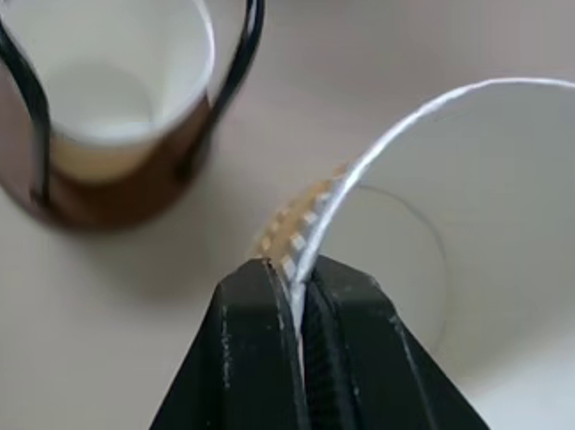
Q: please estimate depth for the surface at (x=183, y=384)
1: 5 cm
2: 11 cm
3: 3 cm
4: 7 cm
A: 4
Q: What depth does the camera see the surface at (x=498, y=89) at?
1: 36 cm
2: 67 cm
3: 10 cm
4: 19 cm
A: 3
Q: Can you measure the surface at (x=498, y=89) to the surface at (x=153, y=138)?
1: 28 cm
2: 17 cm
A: 2
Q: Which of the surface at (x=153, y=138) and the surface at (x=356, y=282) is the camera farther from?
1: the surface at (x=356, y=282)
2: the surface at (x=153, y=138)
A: 2
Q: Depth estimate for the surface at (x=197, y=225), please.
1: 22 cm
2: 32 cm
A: 2
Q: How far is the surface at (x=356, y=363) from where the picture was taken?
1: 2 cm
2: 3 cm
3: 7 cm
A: 3
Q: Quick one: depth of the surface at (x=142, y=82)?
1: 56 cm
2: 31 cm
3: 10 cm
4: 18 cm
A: 2
